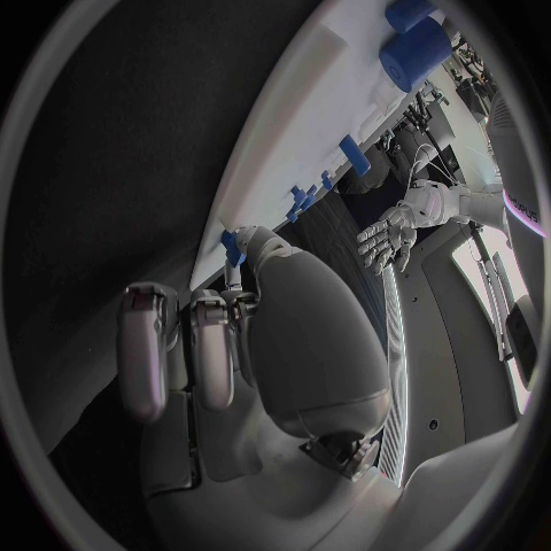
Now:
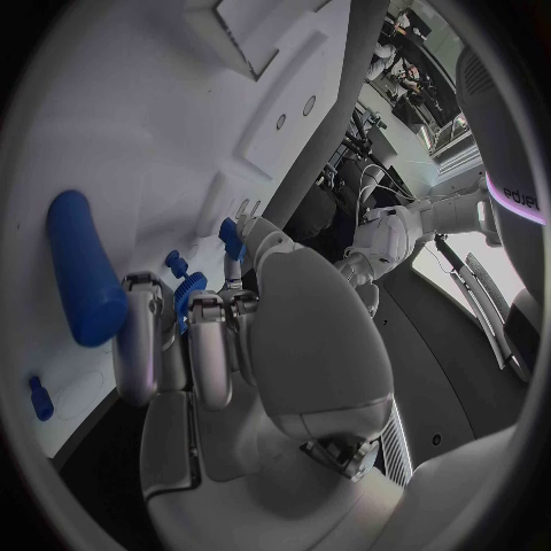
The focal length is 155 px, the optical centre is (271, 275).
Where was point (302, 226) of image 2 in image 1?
[354, 179]
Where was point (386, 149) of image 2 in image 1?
[444, 129]
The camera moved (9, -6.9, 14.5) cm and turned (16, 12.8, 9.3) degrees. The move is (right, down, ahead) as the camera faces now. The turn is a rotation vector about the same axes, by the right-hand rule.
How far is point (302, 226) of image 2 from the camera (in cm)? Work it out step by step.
Same point in image 1: (354, 179)
Lens distortion: too large to triangulate
Depth ~ 135.7 cm
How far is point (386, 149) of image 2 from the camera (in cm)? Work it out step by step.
Same point in image 1: (444, 129)
Lens distortion: too large to triangulate
Depth ~ 102.0 cm
